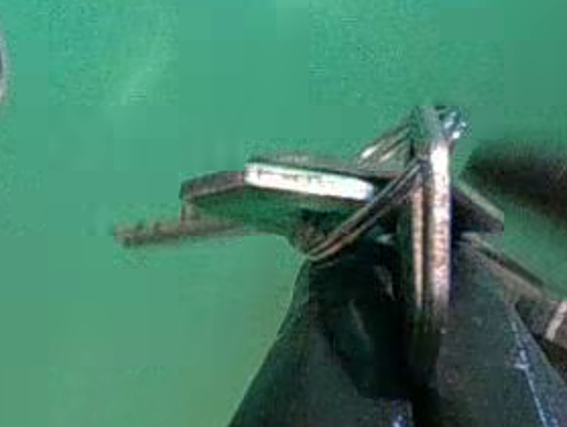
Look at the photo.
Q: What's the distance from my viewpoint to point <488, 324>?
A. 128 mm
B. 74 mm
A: B. 74 mm
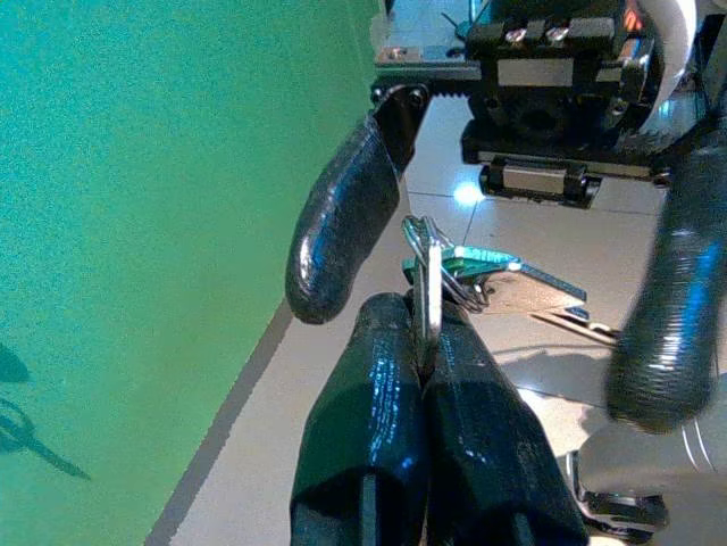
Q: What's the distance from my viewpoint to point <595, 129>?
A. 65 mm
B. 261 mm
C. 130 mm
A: C. 130 mm
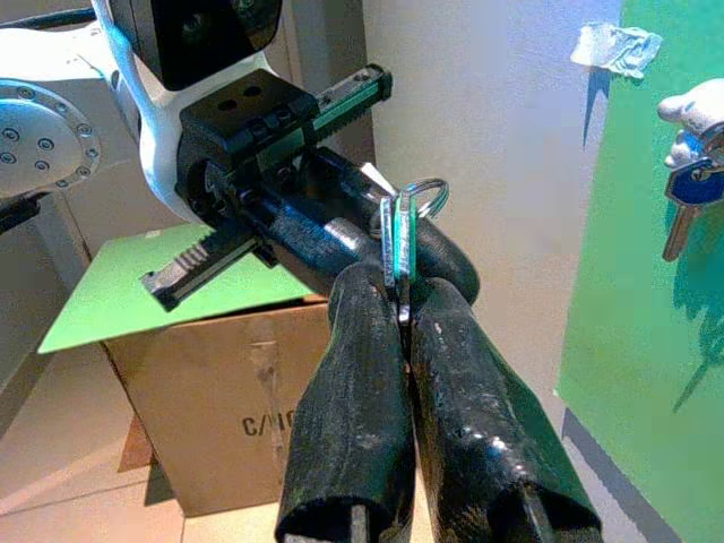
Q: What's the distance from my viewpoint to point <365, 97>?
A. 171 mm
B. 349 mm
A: A. 171 mm
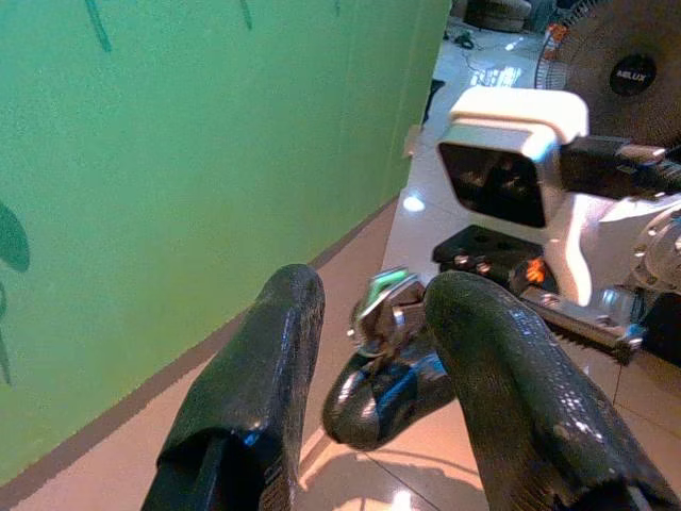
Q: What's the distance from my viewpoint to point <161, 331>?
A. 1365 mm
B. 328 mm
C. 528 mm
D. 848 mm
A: B. 328 mm
